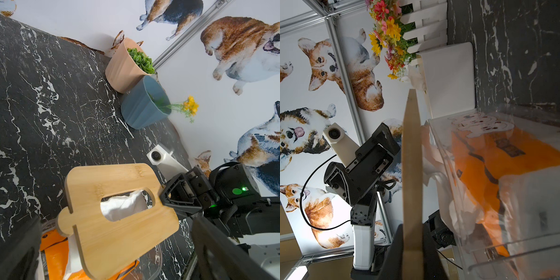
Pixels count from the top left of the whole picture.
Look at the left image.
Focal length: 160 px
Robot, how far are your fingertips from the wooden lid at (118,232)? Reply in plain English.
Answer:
Approximately 3.7 inches.
